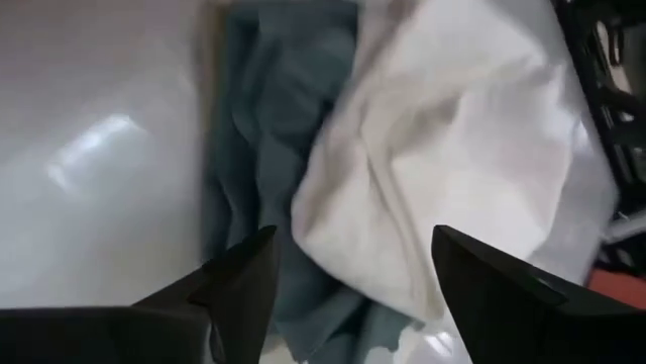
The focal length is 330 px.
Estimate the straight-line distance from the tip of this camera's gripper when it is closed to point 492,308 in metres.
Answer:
0.046

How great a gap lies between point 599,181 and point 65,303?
0.801m

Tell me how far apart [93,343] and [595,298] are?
8.0 cm

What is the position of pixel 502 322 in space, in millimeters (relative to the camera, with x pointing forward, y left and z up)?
(71, -39, -30)

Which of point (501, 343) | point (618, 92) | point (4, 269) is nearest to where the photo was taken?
point (501, 343)

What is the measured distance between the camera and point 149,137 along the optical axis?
0.228 m

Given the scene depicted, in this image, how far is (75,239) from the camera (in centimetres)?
20.4

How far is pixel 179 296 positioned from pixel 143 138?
0.199m

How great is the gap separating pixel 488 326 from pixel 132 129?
23.6 centimetres

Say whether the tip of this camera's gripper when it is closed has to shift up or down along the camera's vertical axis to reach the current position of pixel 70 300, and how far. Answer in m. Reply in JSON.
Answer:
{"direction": "down", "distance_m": 0.052}

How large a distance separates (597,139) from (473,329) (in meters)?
0.720

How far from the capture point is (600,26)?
50.5cm

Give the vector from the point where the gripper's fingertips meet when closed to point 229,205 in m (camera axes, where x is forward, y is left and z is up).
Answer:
(0.140, 0.084, 0.004)

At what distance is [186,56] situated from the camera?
0.242 metres

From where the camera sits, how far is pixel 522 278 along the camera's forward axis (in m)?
0.068

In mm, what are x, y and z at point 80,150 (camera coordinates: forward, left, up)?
(207, 157, 23)

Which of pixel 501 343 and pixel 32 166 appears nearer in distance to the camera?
pixel 501 343

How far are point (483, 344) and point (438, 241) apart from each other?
0.105ft

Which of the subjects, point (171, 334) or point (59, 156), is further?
point (59, 156)

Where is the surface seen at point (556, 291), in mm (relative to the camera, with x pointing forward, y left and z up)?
(63, -45, -20)

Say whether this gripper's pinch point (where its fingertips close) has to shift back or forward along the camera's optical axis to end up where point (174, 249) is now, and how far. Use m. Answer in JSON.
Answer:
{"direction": "forward", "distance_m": 0.125}

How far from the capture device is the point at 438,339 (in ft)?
1.219

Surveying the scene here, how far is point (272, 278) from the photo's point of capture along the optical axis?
0.097m

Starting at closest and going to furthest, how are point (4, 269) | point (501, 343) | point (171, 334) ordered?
point (171, 334)
point (501, 343)
point (4, 269)

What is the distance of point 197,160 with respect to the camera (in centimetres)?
24.4

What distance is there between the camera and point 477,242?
9.1 centimetres

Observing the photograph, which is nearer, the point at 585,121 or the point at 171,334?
the point at 171,334
